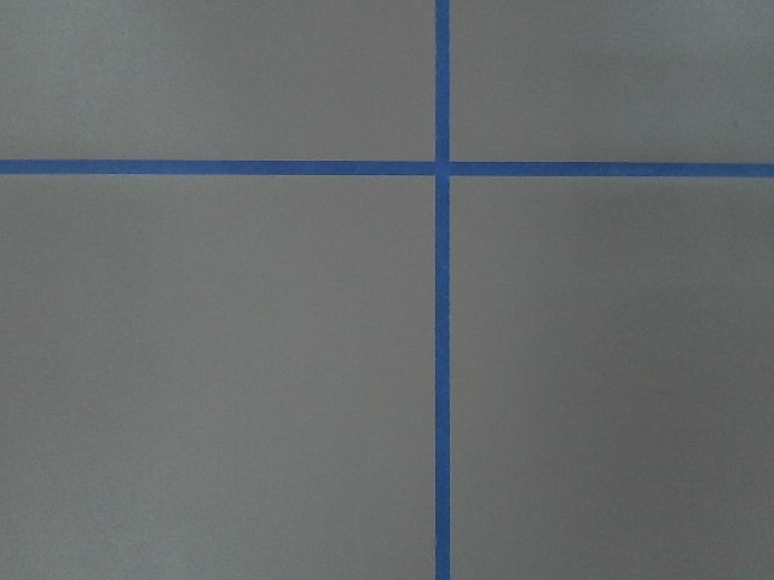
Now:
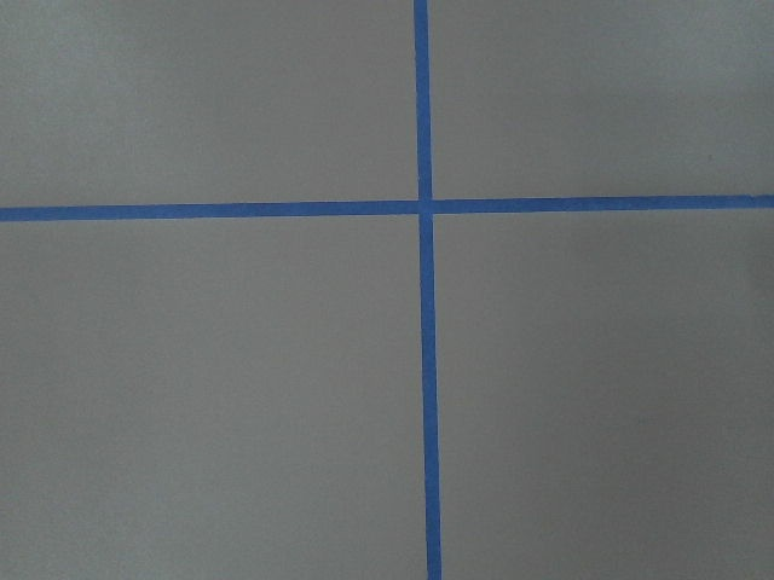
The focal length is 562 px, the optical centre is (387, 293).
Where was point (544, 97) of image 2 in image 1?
[568, 57]
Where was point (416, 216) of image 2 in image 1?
[433, 178]
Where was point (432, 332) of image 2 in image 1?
[446, 297]
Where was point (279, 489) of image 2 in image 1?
[288, 452]
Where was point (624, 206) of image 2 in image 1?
[646, 172]
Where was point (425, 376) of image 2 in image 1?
[438, 341]
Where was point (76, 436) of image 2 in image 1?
[82, 394]
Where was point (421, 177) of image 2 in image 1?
[439, 137]
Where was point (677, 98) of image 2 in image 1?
[704, 62]
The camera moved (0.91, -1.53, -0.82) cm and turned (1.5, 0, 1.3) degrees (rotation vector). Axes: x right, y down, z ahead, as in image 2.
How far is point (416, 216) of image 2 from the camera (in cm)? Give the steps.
In image 1: (433, 178)
Lens distortion: small
Corrected for the turn = (433, 178) rotated by (-1.5, 0, -1.3) degrees = (430, 192)
Parallax in y = 192 - 216 = -24 px
Pixels from centre = 192 - 293 = -101 px
Depth = (focal length * move down - pixels from centre * move ahead) / parallax = (562 * (-1.53) - (-101) * (-0.82)) / (-24) = (-859.86 - 82.82) / (-24) = -942.68 / (-24) = 39.3 cm
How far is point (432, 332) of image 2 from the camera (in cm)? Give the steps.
In image 1: (446, 297)
Lens distortion: small
Corrected for the turn = (446, 297) rotated by (-1.5, 0, -1.3) degrees = (446, 310)
Parallax in y = 310 - 332 = -22 px
Pixels from centre = 310 - 293 = 17 px
Depth = (focal length * move down - pixels from centre * move ahead) / parallax = (562 * (-1.53) - 17 * (-0.82)) / (-22) = (-859.86 - (-13.94)) / (-22) = -845.92 / (-22) = 38.5 cm
